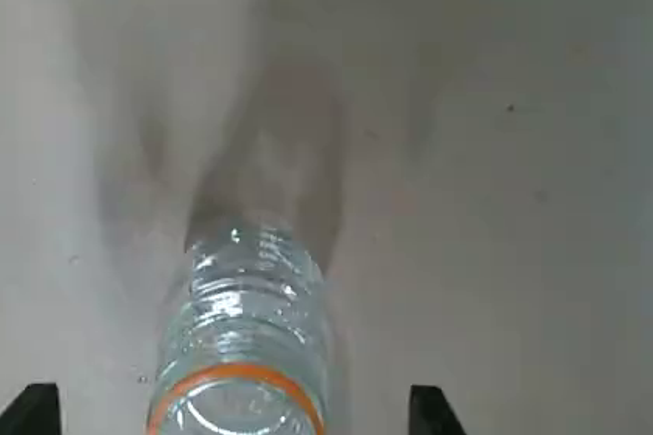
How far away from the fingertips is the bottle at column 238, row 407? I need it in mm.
4

